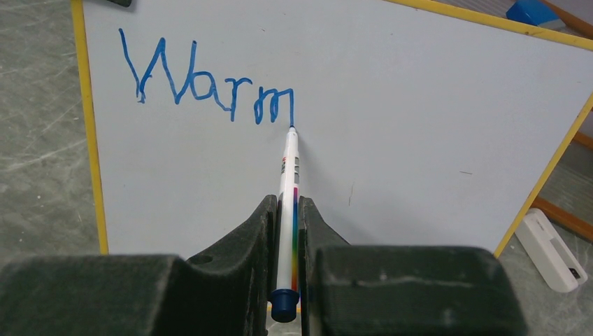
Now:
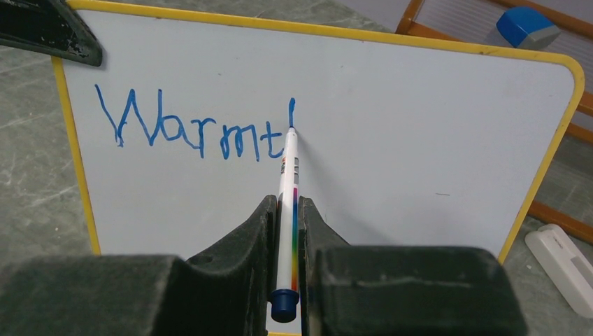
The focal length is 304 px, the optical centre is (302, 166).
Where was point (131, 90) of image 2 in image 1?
[162, 39]
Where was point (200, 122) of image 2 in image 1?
[235, 82]
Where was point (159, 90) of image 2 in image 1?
[194, 42]
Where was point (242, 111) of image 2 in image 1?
[281, 73]
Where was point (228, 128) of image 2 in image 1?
[264, 90]
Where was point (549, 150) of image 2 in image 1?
[569, 133]
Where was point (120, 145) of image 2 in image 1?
[141, 102]
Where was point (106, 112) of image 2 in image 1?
[129, 62]
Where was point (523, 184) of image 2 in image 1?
[540, 164]
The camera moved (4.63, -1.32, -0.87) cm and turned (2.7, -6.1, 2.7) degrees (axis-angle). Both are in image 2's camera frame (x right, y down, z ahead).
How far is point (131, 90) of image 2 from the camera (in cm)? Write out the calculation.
In image 1: (162, 39)
Lens distortion: small
Without the rotation = (162, 39) rotated by (-2.7, 6.1, -2.7) degrees = (196, 66)
Parallax in x = 196 − 131 = 65 px
Pixels from centre = 196 − 302 = -106 px
Depth = (focal length × move right − pixels from centre × move ahead) / parallax = (304 × 4.63 − (-106) × (-0.87)) / 65 = (1407.52 − 92.22) / 65 = 1315.3 / 65 = 20.2 cm
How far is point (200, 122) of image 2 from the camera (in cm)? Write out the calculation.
In image 1: (235, 82)
Lens distortion: small
Without the rotation = (235, 82) rotated by (-2.7, 6.1, -2.7) degrees = (265, 101)
Parallax in x = 265 − 200 = 65 px
Pixels from centre = 265 − 302 = -37 px
Depth = (focal length × move right − pixels from centre × move ahead) / parallax = (304 × 4.63 − (-37) × (-0.87)) / 65 = (1407.52 − 32.19) / 65 = 1375.33 / 65 = 21.2 cm
